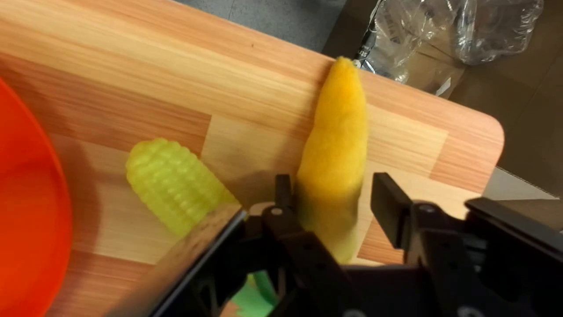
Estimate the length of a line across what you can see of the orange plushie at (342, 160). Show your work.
Actual span ≈ 3.2 cm
Opposite edges: (301, 157), (365, 162)
Apparent span = √((365 − 301)² + (162 − 157)²) = 64 px
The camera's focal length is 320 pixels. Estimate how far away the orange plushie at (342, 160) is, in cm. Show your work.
Depth = focal length × actual span / apparent span = 320 × 3.2 / 64 = 16.0 cm
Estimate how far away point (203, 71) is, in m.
0.165
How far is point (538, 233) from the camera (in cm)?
10.1
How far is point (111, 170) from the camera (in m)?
0.170
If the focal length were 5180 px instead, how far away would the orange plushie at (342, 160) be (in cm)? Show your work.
Depth = focal length × actual span / apparent span = 5180 × 3.2 / 64 = 259.0 cm
